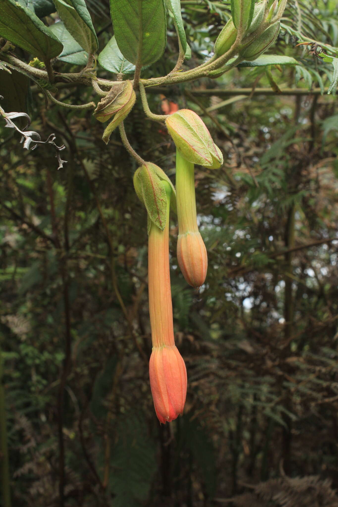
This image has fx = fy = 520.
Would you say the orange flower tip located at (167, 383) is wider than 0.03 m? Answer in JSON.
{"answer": false}

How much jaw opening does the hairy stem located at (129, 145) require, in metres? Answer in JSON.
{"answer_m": 0.003}

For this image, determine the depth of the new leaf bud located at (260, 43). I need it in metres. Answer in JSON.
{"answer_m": 0.258}

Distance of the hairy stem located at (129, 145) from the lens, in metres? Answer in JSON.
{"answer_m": 0.266}

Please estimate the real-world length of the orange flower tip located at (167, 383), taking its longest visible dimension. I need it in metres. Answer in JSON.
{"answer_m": 0.037}

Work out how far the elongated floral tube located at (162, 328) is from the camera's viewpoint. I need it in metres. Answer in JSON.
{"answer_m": 0.272}

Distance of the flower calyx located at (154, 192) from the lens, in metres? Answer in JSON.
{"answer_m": 0.277}

